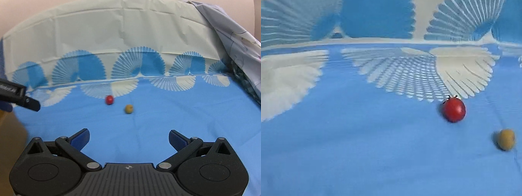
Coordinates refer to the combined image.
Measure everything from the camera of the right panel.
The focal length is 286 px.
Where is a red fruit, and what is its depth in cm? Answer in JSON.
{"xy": [453, 109], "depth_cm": 37.5}
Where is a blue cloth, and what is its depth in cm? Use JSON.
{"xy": [344, 161], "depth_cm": 33.5}
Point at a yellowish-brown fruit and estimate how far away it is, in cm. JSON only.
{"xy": [505, 139], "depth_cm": 35.5}
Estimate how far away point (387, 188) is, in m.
0.317
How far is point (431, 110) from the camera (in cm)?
39.3
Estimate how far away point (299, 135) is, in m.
0.349
